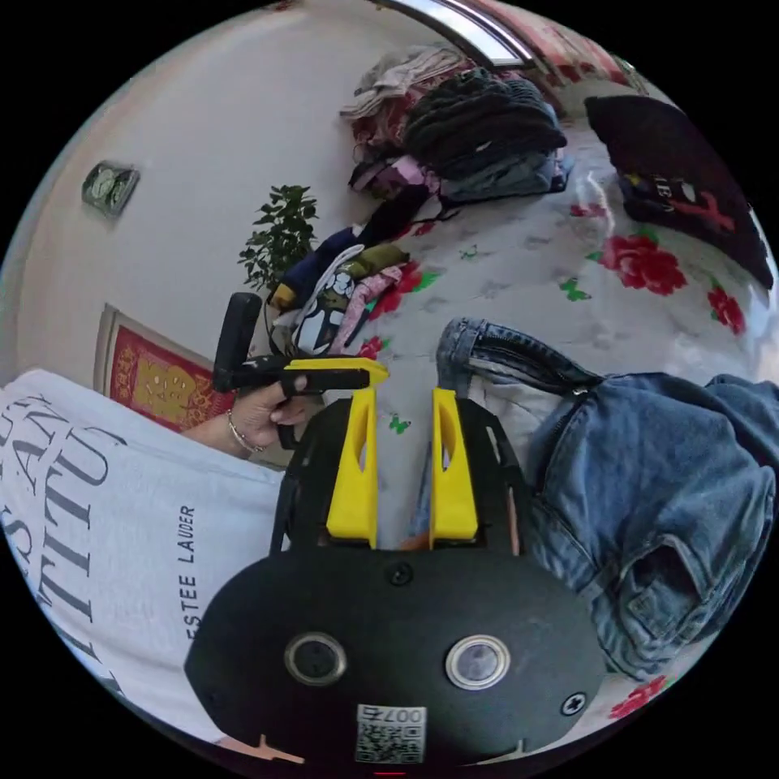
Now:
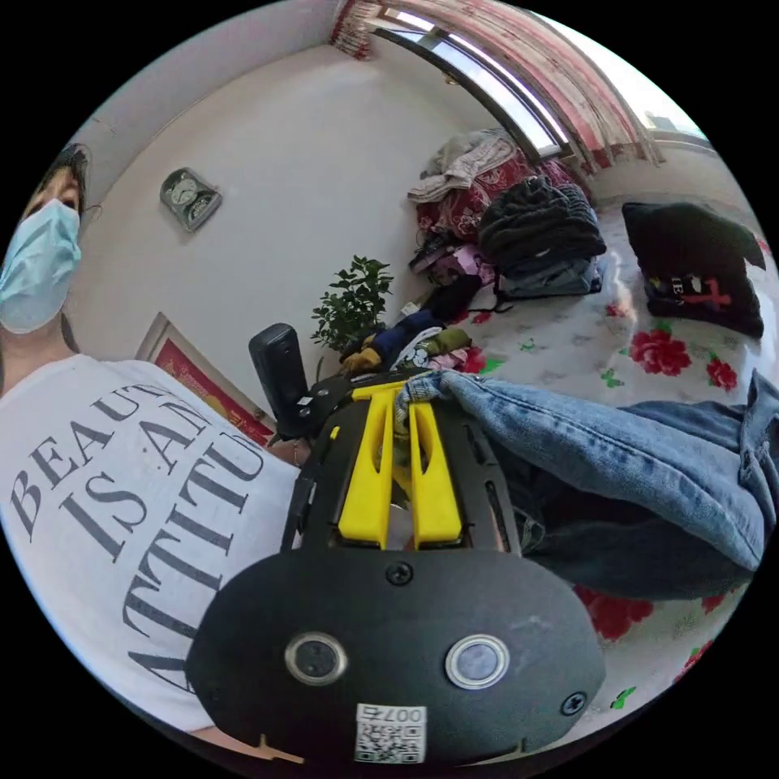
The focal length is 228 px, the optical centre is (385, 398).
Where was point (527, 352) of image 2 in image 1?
[468, 261]
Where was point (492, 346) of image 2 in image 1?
[430, 258]
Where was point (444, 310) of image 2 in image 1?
[385, 227]
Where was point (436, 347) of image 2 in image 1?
[362, 268]
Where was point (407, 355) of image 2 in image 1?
[327, 282]
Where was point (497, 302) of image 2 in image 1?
[442, 209]
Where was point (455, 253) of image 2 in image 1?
[395, 164]
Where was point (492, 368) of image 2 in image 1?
[426, 284]
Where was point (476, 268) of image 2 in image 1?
[422, 178]
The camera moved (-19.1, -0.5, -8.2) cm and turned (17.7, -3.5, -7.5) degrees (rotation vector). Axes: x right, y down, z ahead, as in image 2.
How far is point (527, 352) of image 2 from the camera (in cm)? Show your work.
Match in image 1: (468, 261)
Lens distortion: too large to triangulate
Depth ≈ 69.2 cm
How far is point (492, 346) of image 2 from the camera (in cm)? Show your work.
Match in image 1: (430, 258)
Lens distortion: too large to triangulate
Depth ≈ 84.9 cm
